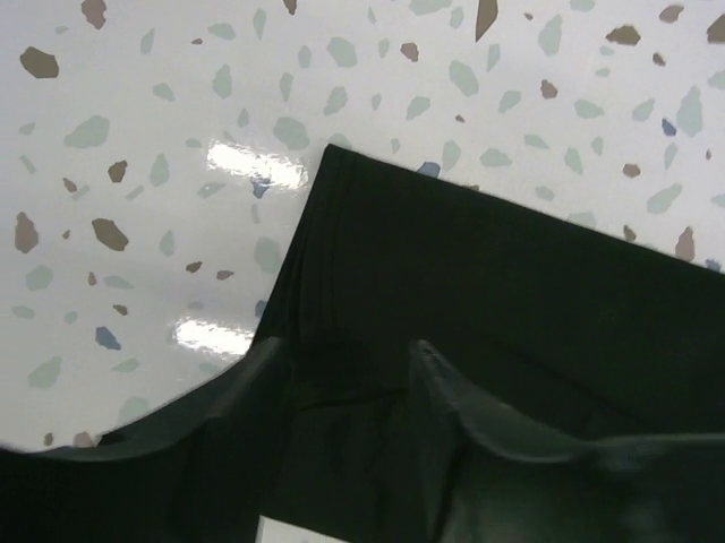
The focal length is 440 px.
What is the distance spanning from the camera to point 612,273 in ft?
0.814

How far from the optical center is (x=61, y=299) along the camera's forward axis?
23.1cm

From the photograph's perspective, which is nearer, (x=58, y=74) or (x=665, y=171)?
(x=58, y=74)

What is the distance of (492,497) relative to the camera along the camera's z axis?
54 mm

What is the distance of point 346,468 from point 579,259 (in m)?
0.175

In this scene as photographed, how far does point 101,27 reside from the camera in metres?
0.222

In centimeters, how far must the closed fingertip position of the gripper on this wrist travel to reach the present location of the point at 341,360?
9.4

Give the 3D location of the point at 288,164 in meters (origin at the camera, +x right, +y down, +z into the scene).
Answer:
(-0.043, -0.059, 0.234)

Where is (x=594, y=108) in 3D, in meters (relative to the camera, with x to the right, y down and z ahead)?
(0.124, -0.093, 0.243)

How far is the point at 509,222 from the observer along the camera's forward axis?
0.243 m

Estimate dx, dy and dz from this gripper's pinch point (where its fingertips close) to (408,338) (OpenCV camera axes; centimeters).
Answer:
(2.9, 1.0, 9.3)

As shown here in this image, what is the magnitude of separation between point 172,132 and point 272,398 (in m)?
0.168

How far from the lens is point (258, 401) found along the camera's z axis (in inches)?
4.35

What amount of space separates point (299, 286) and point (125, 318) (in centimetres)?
9.5

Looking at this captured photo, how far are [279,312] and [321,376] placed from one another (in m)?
0.041

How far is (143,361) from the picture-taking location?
0.236 m

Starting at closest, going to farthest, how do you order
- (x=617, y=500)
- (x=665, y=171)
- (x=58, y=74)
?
(x=617, y=500) → (x=58, y=74) → (x=665, y=171)

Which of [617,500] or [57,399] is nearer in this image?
[617,500]

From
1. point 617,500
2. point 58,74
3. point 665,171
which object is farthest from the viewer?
point 665,171

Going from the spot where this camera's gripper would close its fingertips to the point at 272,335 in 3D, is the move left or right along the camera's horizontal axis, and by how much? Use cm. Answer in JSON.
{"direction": "left", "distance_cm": 4.4}

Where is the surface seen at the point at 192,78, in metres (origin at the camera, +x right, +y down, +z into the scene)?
(-0.092, -0.102, 0.227)

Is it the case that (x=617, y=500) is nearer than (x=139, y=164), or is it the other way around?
(x=617, y=500)

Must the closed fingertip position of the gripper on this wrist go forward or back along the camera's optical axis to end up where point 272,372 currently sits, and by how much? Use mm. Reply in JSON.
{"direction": "back", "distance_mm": 22}

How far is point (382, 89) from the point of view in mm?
234

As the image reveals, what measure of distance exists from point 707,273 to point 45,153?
368 millimetres

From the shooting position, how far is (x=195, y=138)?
0.230 metres

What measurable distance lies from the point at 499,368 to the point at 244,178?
174mm
